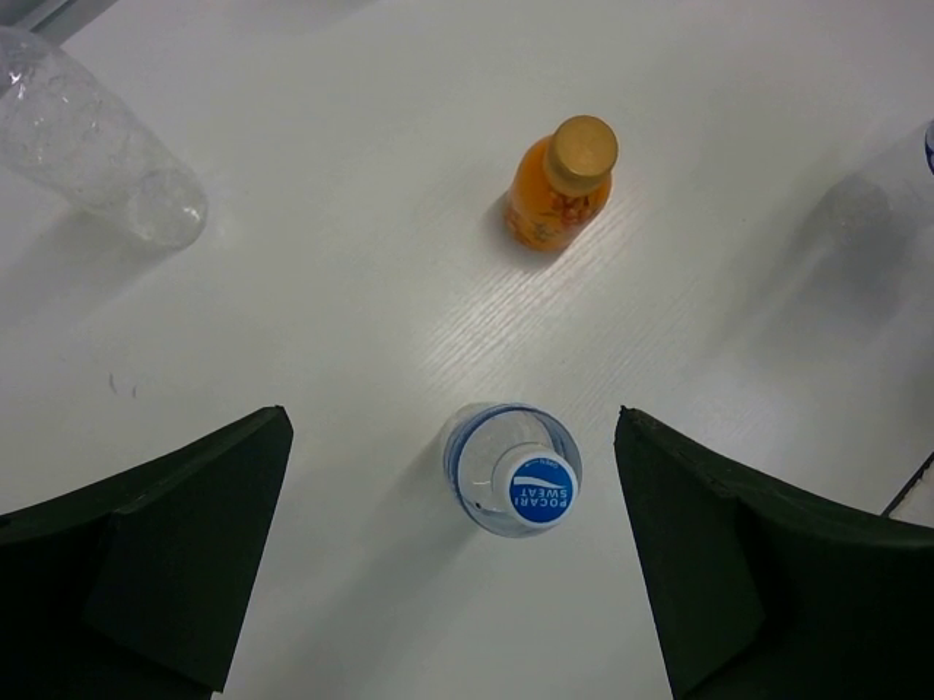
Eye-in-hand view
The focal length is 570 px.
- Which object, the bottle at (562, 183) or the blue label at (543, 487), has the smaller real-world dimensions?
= blue label
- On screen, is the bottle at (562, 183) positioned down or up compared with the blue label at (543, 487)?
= up
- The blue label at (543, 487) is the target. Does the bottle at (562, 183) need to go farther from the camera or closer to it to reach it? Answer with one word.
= closer
